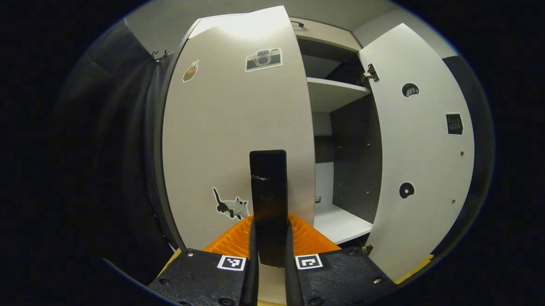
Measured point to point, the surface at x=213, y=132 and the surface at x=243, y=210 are 12 centimetres apart.
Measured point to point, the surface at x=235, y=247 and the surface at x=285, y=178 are 7 centimetres apart.
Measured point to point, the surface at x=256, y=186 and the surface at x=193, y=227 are 19 centimetres apart.
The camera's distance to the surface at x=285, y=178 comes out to 12 centimetres.
